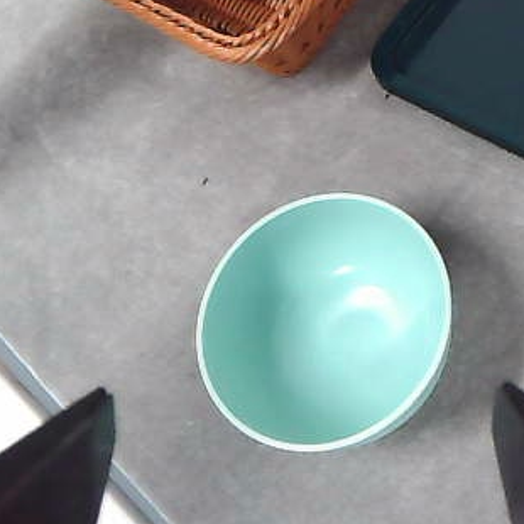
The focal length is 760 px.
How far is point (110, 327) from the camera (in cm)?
44.2
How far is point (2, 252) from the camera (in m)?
0.501
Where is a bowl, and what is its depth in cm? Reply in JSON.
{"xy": [325, 313], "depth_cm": 39.0}
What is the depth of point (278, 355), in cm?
37.9
